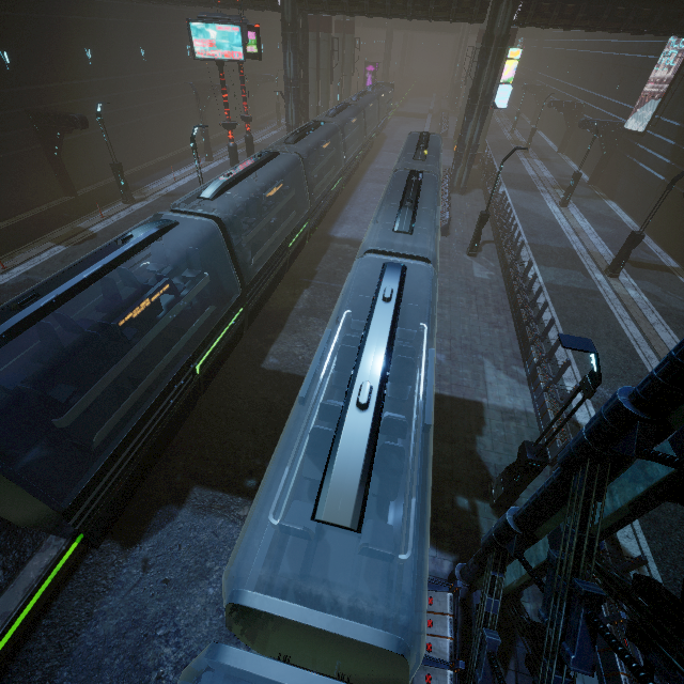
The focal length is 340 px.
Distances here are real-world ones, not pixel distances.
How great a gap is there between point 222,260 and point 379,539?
971 cm

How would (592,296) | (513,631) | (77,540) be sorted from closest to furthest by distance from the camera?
(513,631), (77,540), (592,296)

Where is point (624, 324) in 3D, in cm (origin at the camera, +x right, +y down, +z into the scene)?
(1299, -81, 1572)

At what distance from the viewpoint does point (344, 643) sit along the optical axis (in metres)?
3.72

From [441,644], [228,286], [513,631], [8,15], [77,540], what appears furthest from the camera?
[8,15]

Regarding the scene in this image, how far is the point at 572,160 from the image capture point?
3791 centimetres

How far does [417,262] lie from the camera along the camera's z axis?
9156 mm

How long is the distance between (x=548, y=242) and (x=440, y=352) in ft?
46.4

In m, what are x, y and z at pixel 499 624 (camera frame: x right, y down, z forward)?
(3.40, 6.10, 7.38)

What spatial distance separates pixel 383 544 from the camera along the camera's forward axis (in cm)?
511

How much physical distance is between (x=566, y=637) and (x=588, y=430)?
2235 millimetres

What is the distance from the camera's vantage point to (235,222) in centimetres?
1252

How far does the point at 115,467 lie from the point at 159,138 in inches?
1309

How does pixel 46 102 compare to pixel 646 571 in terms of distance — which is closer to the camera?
pixel 646 571

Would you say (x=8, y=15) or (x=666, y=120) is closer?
(x=8, y=15)

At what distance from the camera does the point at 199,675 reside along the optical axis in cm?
733

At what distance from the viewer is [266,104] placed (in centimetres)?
4928

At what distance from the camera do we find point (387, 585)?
657 centimetres

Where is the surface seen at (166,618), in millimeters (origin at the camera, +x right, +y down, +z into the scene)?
(-4117, 6469, 8008)

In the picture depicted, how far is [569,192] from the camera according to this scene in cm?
2600

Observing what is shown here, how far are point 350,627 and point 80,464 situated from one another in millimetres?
7828

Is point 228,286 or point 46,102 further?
point 46,102

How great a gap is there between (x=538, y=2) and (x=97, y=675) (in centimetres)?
3377
